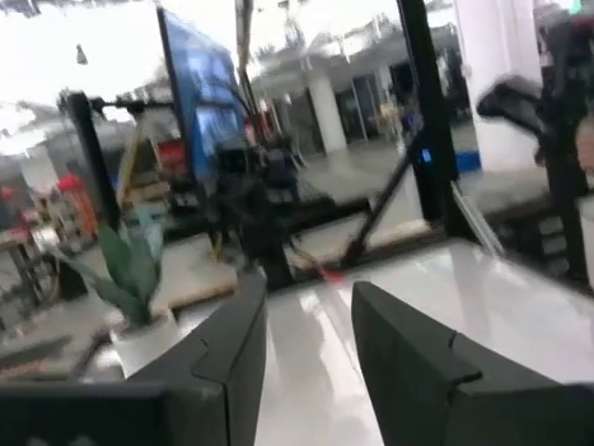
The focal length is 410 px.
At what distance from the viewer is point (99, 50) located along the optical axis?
351.2 cm

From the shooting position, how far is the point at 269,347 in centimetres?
49.9

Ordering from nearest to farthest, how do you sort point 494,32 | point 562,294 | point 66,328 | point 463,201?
point 562,294
point 463,201
point 66,328
point 494,32

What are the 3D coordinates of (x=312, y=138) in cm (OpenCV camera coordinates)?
(13.7, -79.6, 390.3)

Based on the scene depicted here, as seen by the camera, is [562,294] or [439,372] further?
[562,294]

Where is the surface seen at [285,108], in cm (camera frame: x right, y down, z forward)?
(-11.1, -104.6, 379.3)

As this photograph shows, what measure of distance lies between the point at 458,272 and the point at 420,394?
517mm

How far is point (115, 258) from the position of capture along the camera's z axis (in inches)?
22.49

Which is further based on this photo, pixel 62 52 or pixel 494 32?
pixel 62 52

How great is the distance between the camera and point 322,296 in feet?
1.909

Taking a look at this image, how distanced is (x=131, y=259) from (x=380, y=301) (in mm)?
560

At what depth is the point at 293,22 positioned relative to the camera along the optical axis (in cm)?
358.1

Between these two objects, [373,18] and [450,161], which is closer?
[450,161]

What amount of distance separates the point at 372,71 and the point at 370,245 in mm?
3400

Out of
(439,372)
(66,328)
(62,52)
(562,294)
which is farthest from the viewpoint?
(62,52)

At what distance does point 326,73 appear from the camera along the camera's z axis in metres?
3.727

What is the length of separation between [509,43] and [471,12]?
0.375 meters

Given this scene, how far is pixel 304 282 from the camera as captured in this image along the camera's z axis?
634 millimetres

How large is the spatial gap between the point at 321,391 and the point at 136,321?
315 mm

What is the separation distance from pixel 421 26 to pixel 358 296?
2.247 feet

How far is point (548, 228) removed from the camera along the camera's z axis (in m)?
0.765

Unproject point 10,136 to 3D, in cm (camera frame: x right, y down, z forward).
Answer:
(-267.3, -80.2, 366.8)

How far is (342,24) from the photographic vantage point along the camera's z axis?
3.622m
